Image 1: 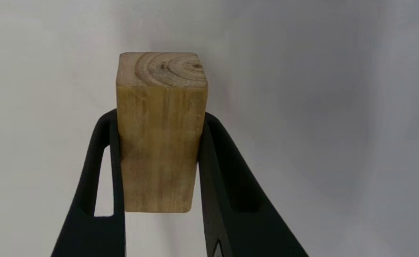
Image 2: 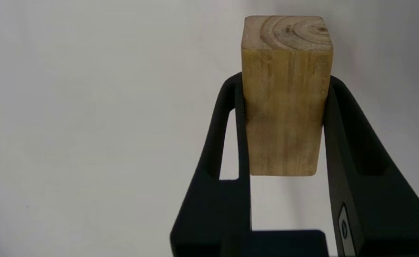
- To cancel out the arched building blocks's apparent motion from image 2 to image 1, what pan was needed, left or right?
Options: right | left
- left
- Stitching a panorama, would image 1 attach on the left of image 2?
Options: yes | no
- no
